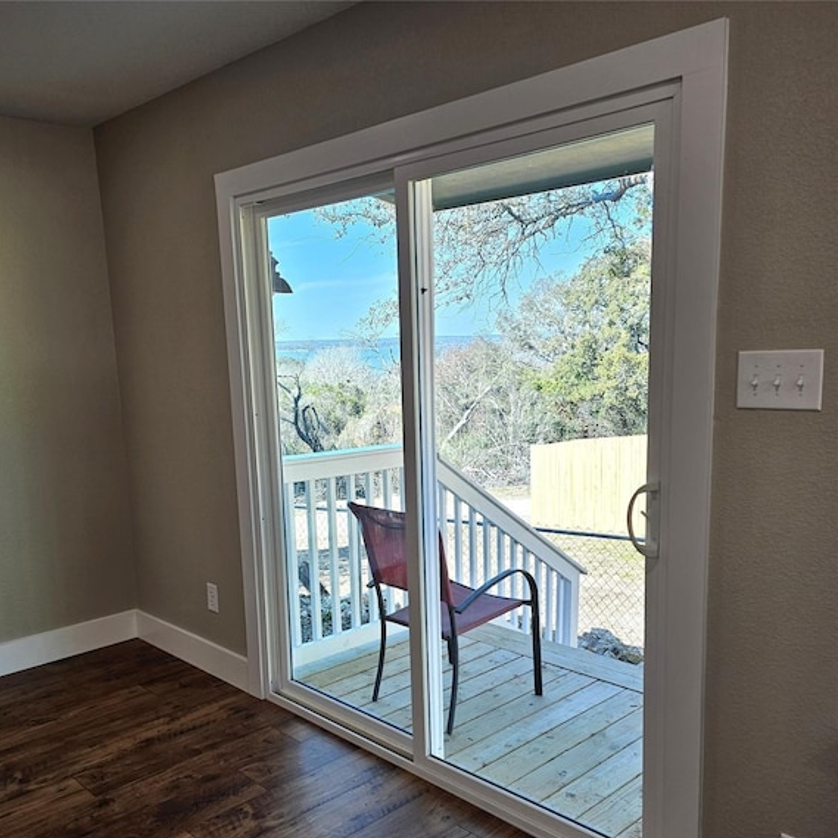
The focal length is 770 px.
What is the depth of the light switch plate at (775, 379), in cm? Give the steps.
Edge pixels: (737, 379), (823, 379)
True size ≈ 17.7 cm
Size in pixels = 823 - 737 = 86 px
Depth = focal length · true size / size in pixels = 770 · 17.7 / 86 = 158.5 cm
